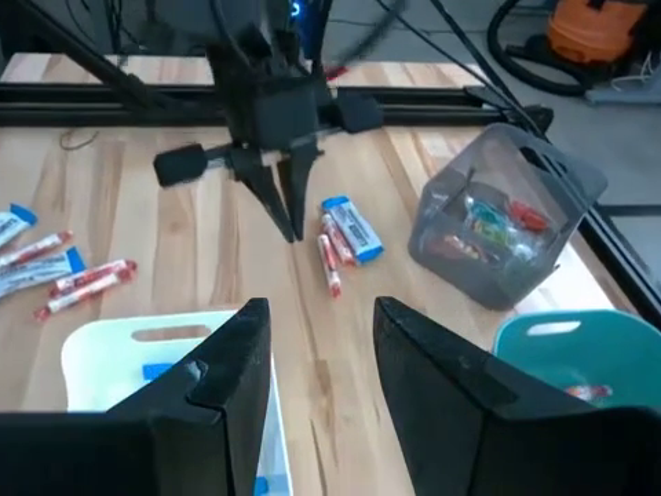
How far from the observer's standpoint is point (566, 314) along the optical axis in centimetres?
37.0

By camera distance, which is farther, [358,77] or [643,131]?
[643,131]

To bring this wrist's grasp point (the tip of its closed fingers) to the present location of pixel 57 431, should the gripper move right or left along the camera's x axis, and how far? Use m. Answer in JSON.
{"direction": "left", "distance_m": 0.021}

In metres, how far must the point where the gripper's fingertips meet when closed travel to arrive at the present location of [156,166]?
0.255

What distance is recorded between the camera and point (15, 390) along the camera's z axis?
1.077 ft

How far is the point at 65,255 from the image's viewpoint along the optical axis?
16.05 inches

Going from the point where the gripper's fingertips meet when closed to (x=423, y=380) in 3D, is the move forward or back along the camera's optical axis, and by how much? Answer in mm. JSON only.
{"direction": "back", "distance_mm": 29}

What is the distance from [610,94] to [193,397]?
3.020m

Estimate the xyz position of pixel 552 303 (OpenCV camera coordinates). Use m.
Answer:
(0.226, 0.057, 0.478)

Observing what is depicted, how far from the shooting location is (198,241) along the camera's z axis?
454 millimetres

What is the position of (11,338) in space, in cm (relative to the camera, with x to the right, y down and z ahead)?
(-26.9, 7.6, 35.3)

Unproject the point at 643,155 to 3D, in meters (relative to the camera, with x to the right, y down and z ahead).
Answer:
(1.495, -0.447, 2.263)

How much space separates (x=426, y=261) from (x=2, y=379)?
0.397m

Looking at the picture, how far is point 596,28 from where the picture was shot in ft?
8.288

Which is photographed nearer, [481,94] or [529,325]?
[529,325]

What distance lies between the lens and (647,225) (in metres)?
1.942

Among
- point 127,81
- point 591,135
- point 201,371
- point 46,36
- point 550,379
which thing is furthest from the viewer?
point 591,135

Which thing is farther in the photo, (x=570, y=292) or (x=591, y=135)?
(x=591, y=135)

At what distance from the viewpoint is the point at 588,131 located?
7.674 feet

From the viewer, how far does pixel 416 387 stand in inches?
3.31

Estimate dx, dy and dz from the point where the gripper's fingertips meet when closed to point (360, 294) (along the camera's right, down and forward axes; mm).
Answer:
(27, 28, 335)

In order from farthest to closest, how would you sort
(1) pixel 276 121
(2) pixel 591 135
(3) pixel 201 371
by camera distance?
(2) pixel 591 135 → (1) pixel 276 121 → (3) pixel 201 371

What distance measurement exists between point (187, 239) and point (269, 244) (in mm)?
85

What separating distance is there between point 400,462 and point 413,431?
0.295m

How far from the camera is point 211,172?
52.5 cm

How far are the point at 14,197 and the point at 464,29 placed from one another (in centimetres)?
304.9

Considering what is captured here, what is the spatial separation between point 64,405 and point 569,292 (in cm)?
48.9
